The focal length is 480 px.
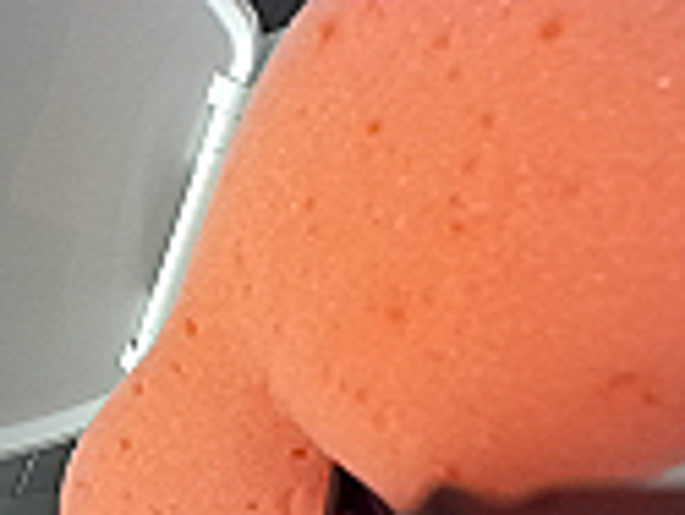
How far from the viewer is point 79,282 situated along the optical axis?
28.5 cm

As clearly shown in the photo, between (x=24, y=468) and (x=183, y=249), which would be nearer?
(x=183, y=249)

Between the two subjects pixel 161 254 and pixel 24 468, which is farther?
pixel 24 468

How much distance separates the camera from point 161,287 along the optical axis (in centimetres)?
30.5

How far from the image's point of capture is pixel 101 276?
0.954 ft

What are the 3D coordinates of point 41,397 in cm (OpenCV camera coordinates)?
(-20.2, 9.4, 30.0)

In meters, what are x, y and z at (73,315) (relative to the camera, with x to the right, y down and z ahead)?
(-0.172, 0.037, 0.291)

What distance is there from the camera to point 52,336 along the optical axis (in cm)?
28.9

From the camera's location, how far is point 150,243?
0.988 feet

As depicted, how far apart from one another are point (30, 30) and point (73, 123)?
0.157 feet

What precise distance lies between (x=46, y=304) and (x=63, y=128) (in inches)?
4.29

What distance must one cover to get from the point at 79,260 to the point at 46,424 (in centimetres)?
12.1

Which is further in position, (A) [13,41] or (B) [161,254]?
(B) [161,254]

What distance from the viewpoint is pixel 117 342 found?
317 millimetres

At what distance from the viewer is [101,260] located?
28.7cm

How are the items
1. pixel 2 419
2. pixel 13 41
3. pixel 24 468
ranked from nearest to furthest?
pixel 13 41, pixel 2 419, pixel 24 468

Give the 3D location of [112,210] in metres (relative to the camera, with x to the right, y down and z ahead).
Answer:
(-0.140, -0.028, 0.279)

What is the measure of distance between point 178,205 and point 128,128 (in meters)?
0.056

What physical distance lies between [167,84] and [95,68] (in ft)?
0.128

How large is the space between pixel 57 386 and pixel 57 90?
0.631 feet

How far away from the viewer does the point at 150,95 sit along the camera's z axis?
10.47 inches

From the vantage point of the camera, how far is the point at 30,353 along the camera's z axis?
11.23 inches

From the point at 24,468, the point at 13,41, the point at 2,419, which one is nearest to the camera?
the point at 13,41
